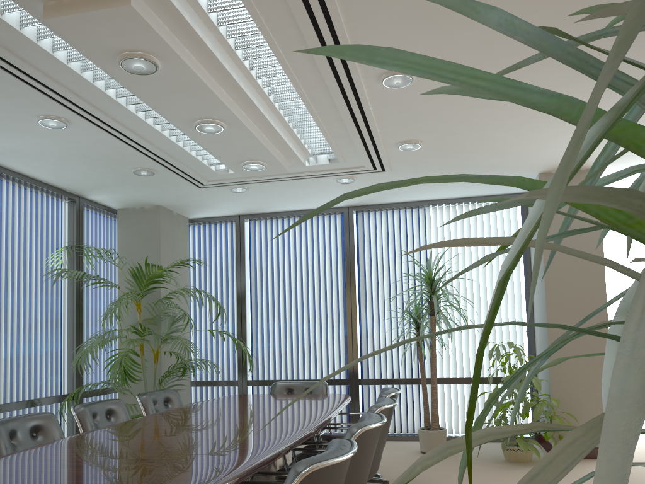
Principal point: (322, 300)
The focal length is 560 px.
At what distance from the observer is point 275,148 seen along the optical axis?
15.5ft

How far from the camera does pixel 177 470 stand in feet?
8.06

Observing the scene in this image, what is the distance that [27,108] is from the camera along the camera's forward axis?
404 centimetres

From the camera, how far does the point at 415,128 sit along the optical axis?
4630mm

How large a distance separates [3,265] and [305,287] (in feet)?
11.7

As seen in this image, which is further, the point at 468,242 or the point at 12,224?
the point at 12,224

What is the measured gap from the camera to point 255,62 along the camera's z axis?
3.57 metres

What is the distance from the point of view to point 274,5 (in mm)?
2877

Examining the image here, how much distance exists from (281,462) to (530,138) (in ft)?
11.8

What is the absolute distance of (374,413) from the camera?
3344mm

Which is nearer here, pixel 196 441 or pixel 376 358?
pixel 196 441

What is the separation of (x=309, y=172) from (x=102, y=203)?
2.77 metres

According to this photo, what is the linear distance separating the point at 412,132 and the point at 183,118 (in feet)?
6.40

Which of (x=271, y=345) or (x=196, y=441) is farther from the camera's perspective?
(x=271, y=345)

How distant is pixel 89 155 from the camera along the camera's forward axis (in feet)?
16.6

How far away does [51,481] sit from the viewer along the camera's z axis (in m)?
2.31

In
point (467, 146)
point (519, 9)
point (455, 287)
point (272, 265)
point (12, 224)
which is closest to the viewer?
point (519, 9)

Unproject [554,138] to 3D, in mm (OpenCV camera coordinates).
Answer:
(2080, -1452, 4977)

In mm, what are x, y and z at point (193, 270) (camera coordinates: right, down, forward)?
(-1835, -442, 7911)

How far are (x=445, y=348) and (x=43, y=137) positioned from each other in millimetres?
4606

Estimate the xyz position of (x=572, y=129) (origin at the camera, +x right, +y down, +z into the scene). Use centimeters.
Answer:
(214, -147, 476)

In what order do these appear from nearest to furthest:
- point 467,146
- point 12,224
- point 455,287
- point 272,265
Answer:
point 467,146
point 12,224
point 455,287
point 272,265

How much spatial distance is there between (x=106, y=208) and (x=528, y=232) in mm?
7309
